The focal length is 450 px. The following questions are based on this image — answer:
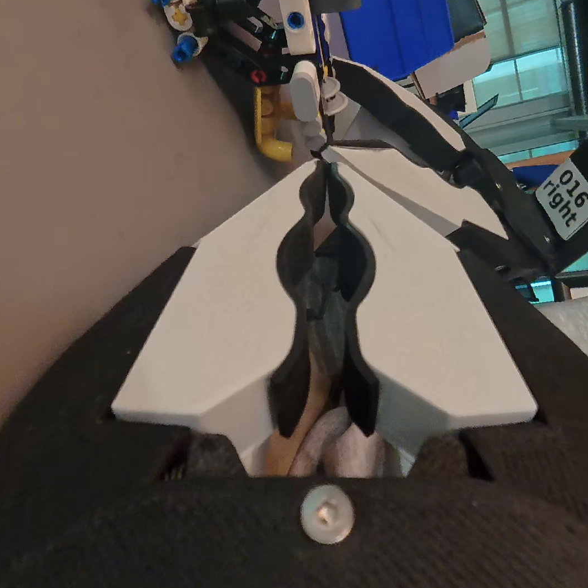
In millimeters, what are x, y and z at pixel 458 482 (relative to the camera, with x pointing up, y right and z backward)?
(-22, 20, -58)

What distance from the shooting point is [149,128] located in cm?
11.5

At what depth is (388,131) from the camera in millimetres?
217

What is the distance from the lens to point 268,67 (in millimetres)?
137

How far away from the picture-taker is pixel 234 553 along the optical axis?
0.054 m

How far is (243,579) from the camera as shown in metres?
0.052

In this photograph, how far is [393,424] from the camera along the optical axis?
0.076 metres

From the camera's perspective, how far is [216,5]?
0.396 ft

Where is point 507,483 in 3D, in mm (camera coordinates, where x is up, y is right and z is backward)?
(-23, 28, -60)

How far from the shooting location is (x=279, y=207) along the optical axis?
107 mm

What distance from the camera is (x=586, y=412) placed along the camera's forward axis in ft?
0.216
